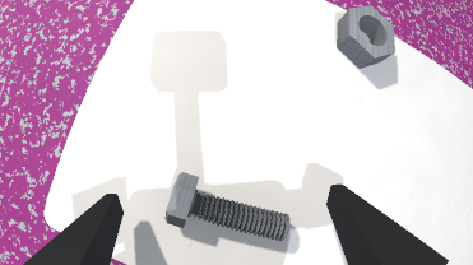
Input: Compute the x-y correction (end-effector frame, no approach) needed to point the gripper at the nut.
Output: 0.114 meters right, 0.076 meters up
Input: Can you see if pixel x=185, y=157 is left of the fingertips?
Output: yes
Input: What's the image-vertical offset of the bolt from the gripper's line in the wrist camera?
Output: 0.005 meters down
